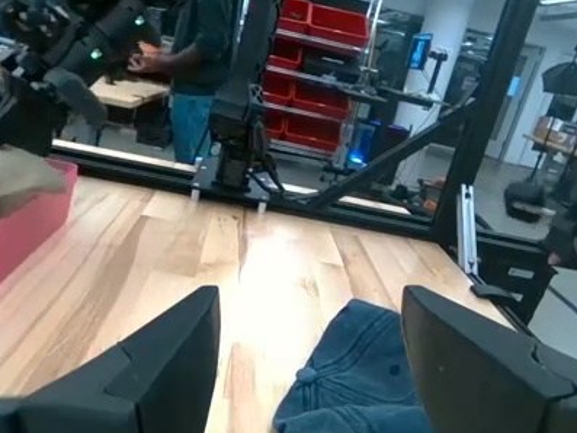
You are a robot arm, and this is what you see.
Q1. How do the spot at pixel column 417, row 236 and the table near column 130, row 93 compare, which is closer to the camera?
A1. the spot at pixel column 417, row 236

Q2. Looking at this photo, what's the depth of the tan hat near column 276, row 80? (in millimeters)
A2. no tan hat in view

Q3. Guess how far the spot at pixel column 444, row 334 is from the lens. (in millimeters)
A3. 85mm

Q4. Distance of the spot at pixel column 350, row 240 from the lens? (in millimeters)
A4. 754mm

